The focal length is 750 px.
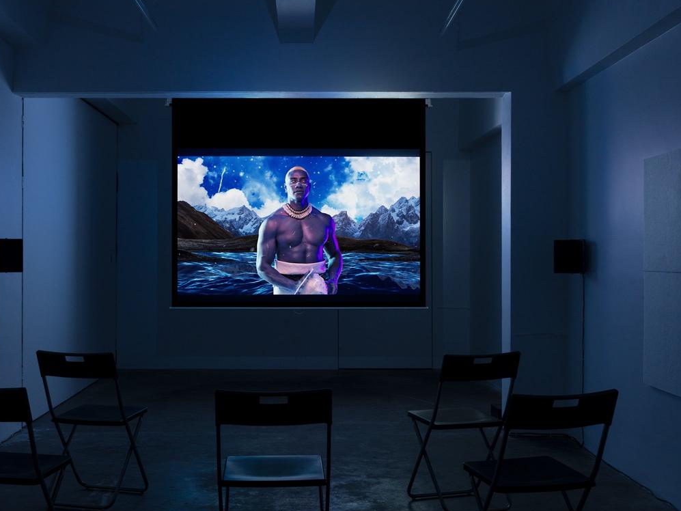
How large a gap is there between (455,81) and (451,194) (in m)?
3.18

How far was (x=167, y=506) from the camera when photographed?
3.80 m

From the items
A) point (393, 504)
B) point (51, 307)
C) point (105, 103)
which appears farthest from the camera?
point (105, 103)

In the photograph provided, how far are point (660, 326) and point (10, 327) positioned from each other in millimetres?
4357

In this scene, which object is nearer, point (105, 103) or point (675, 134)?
point (675, 134)

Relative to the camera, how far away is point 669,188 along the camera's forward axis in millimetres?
4038

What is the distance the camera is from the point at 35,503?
3.81 m

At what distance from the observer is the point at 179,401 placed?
267 inches

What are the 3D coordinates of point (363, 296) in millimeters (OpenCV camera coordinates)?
(256, 456, 8366)

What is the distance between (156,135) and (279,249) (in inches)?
81.1

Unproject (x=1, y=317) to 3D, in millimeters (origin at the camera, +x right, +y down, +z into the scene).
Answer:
(-2434, 442, 5240)

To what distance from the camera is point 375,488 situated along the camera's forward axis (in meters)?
4.17

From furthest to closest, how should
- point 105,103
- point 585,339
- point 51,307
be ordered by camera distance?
point 105,103
point 51,307
point 585,339

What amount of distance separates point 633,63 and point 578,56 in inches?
23.7

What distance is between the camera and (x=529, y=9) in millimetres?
5843

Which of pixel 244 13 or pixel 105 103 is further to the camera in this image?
pixel 105 103

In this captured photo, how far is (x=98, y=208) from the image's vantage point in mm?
7990

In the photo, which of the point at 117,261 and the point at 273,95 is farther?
the point at 117,261

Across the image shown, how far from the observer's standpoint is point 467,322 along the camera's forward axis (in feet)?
28.4

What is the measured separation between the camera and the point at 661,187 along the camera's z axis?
4129mm

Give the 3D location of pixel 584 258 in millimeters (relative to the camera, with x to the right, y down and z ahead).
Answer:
(1680, 26, 5279)

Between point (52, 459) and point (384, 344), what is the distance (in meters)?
6.07

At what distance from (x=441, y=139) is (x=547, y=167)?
3246 millimetres
